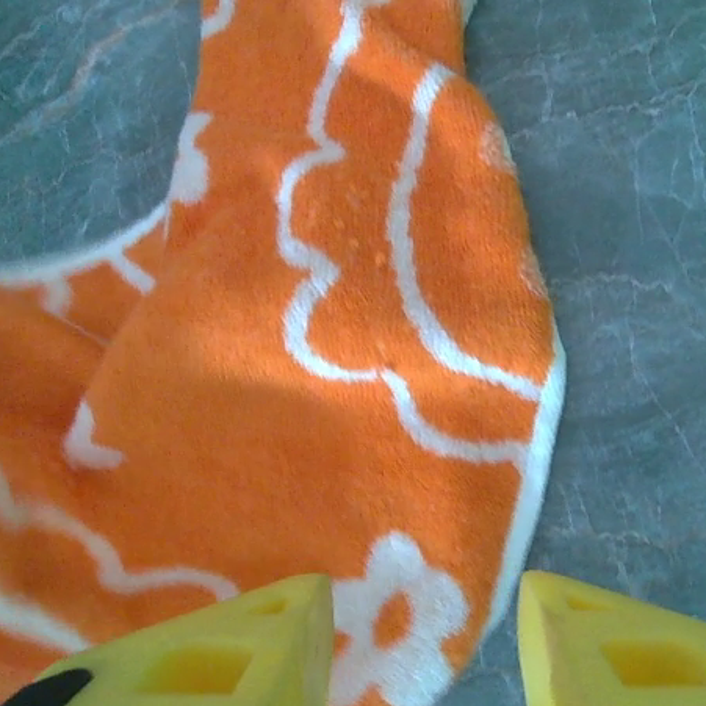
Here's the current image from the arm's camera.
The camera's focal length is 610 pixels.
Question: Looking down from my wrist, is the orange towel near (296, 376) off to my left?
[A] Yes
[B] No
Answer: A

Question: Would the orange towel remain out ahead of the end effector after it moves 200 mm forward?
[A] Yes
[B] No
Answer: B

